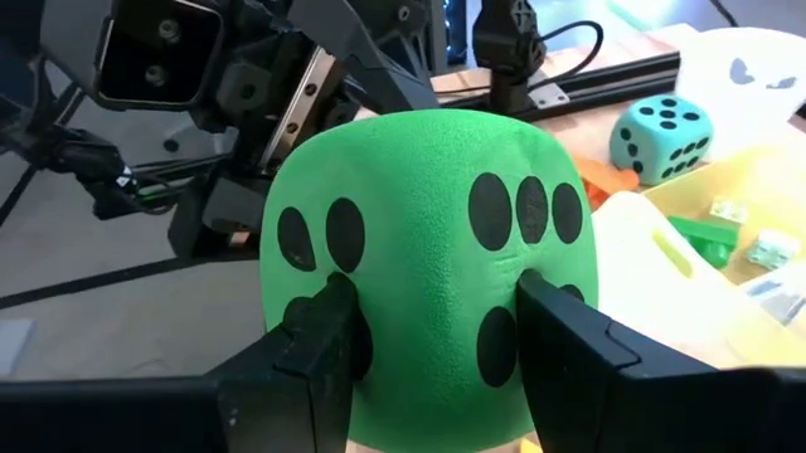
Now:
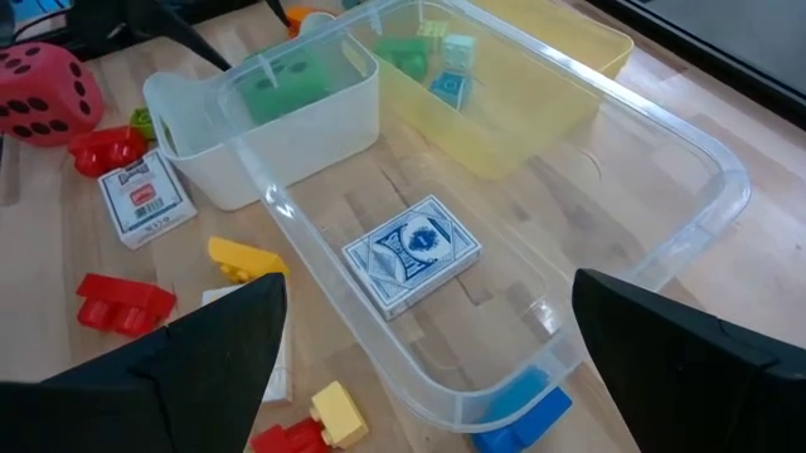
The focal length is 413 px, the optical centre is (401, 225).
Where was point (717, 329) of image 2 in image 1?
on the gripper
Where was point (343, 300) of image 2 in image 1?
out of view
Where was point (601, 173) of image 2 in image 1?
out of view
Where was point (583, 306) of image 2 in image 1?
on the gripper
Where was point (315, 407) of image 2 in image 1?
out of view
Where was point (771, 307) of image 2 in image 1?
out of view
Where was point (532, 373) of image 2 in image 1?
out of view
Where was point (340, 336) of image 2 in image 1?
out of view
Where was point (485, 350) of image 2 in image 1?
out of view
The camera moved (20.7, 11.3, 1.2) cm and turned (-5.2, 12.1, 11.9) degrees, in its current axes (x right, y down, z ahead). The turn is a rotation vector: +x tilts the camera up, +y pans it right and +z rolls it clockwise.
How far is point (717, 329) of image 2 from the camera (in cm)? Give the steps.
In image 1: it moves with the camera, so can't triangulate
Depth by eye ≈ 7.2 cm
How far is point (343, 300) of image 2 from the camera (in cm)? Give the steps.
In image 1: out of view, so can't triangulate
Depth by eye ≈ 20.7 cm
